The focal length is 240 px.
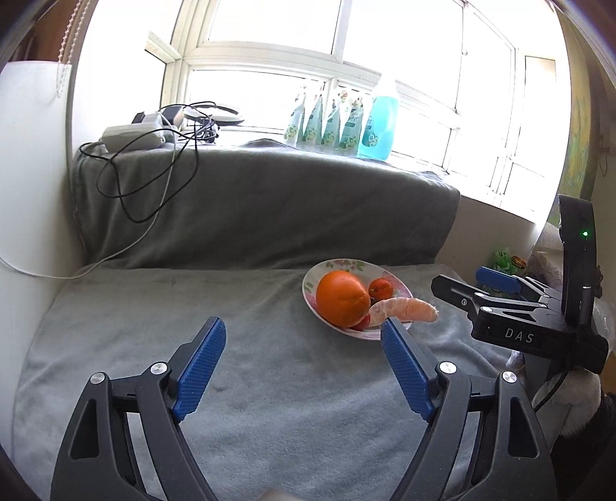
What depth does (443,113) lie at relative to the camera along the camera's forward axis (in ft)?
3.517

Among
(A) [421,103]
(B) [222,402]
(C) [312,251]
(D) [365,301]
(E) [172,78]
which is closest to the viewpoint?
(B) [222,402]

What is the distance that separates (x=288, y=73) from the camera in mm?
855

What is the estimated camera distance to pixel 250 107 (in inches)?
36.91

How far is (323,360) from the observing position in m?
0.270

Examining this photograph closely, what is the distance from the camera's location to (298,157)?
36.2 cm

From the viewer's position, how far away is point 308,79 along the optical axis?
35.76 inches

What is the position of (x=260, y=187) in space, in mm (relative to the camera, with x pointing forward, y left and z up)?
(366, 70, 110)

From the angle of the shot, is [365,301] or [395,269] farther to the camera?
[395,269]

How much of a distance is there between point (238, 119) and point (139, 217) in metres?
0.547

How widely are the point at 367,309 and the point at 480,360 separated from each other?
220mm

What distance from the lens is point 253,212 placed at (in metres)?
0.384

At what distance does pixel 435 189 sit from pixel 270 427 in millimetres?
518

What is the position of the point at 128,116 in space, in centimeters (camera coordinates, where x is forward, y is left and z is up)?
(49.1, 54.7, 43.6)

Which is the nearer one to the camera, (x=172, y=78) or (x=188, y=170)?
(x=188, y=170)

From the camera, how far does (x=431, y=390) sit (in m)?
0.063

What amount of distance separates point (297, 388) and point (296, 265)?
0.254m
